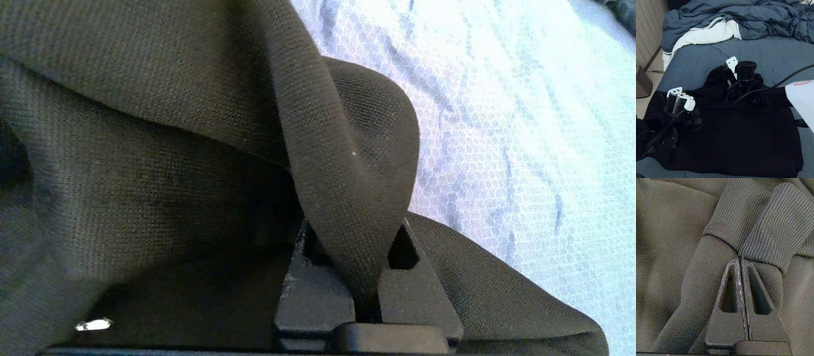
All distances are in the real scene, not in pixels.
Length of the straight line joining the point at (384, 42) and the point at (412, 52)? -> Around 0.9in.
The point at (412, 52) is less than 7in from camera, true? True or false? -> False
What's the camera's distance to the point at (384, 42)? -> I'd say 9.3in.
